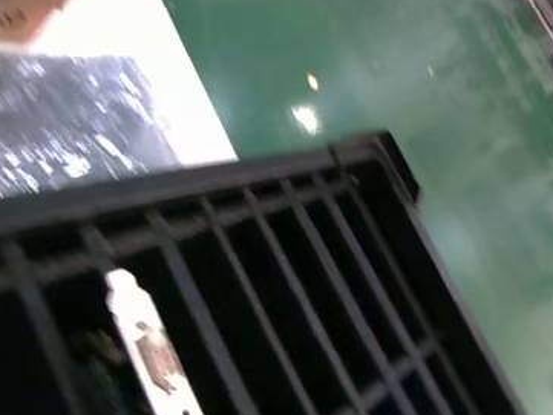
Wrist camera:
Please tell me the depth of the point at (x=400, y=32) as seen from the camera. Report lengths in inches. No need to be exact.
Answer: The depth is 123in.
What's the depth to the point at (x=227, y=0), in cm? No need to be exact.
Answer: Around 212cm.
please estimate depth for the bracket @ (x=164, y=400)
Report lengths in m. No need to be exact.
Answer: It's roughly 0.26m from the lens.
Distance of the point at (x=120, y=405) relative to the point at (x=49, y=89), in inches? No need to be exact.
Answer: Straight line: 11in.
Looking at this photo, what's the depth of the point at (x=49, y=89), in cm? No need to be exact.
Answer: Depth: 48cm.
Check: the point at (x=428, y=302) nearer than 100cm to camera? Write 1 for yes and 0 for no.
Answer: 1
